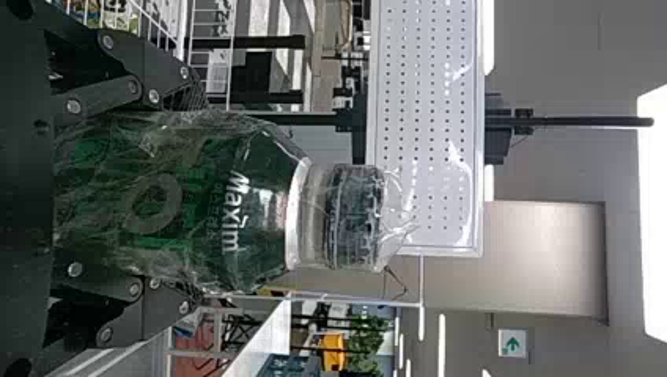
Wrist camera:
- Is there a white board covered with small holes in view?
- Yes, a white board with rows of small holes is visible.
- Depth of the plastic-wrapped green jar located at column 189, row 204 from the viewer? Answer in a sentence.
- The plastic-wrapped green jar located at column 189, row 204 has a depth from the camera of 0.099 metres.
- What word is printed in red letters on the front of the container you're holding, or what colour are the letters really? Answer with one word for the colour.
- White
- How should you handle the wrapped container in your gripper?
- Hold it firmly but gently, since it may be glass and the loose plastic could slip.
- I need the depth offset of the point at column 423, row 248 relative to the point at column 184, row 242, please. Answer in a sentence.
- The camera's distance to the point at column 423, row 248 is greater than its distance to the point at column 184, row 242 by 0.434 metres.
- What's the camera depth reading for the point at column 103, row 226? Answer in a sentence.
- The point at column 103, row 226 is at a depth of 0.103 metres.
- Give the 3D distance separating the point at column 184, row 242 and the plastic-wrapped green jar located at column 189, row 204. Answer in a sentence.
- The real-world distance between the point at column 184, row 242 and the plastic-wrapped green jar located at column 189, row 204 is approximately 0.011 metres.
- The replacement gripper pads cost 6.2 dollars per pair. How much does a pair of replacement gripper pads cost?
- A pair costs 6.2 dollars.
